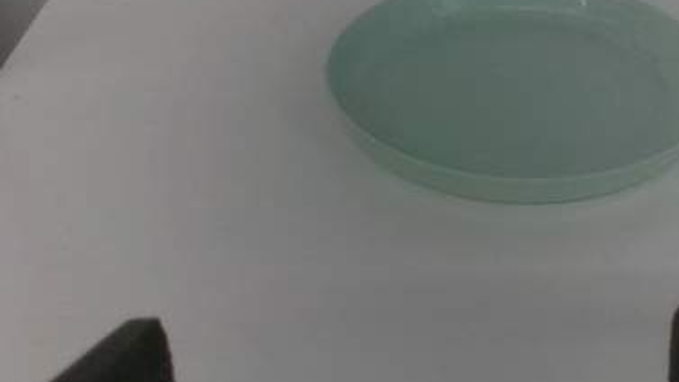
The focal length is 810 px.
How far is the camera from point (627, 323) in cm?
28.7

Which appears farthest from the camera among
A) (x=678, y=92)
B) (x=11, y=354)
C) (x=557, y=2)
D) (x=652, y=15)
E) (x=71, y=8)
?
(x=71, y=8)

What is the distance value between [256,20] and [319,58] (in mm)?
60

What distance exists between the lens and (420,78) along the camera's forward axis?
0.42 metres

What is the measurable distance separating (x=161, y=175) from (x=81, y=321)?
8.6 centimetres

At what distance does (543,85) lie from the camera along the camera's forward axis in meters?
0.41

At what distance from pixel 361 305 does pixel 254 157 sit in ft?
0.35

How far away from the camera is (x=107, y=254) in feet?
1.11

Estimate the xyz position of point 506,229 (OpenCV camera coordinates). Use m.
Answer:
(0.068, 0.016, 0.330)

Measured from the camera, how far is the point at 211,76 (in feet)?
1.44

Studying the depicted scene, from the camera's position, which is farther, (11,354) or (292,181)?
(292,181)

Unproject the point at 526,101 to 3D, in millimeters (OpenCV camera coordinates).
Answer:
(92, -44, 396)

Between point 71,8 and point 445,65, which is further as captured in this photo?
point 71,8

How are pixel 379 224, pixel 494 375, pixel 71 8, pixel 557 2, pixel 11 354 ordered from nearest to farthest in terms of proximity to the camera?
pixel 494 375
pixel 11 354
pixel 379 224
pixel 557 2
pixel 71 8

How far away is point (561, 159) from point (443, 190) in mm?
57

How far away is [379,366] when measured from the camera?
0.28 metres

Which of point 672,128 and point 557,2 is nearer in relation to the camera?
point 672,128

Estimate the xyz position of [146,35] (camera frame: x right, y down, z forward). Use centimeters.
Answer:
(-11.1, -9.0, 47.8)

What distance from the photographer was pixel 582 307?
0.29 metres

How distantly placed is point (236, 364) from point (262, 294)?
0.03 m

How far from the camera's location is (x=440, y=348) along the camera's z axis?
285 millimetres

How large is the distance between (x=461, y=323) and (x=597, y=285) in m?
0.05

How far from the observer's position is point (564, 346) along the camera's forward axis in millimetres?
281
